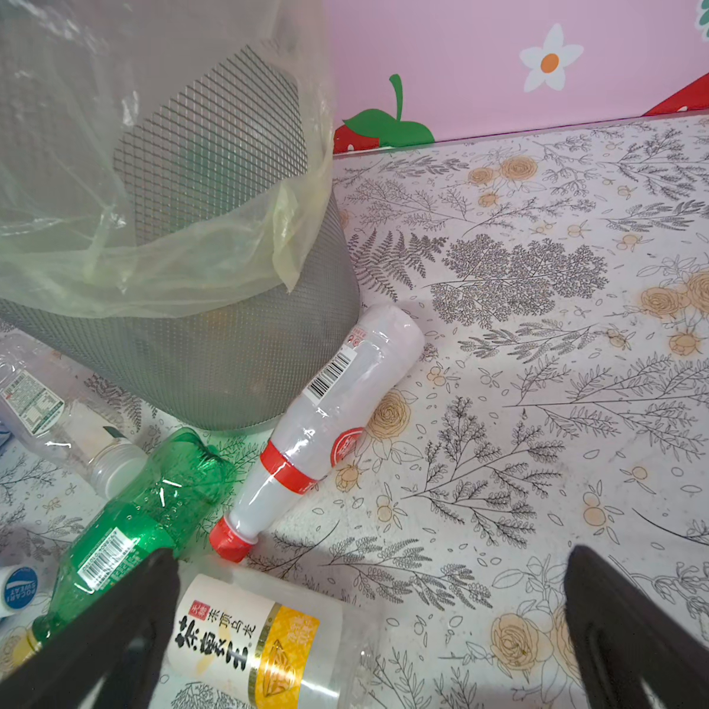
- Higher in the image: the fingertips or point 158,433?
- In the image, point 158,433 appears higher than the fingertips.
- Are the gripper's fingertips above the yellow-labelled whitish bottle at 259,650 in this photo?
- Yes.
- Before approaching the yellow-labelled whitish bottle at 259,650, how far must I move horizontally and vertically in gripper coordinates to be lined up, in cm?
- It's 5.8 cm to the left and 14.3 cm down in the gripper's frame.
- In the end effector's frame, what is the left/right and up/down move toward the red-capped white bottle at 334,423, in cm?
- The in-plane displacement from the gripper axis to the red-capped white bottle at 334,423 amounts to 2.4 cm to the left and 8.5 cm down.
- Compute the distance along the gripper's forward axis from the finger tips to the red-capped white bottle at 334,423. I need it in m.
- About 0.167 m along the axis.
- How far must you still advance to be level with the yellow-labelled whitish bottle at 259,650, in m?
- 0.060 m in the pointing direction.
